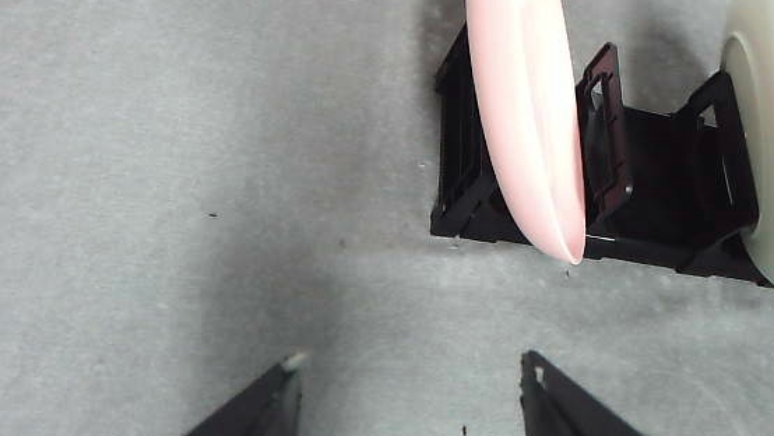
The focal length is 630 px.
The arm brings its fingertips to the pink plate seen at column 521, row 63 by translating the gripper 2 in to the right, 2 in up and 6 in forward.
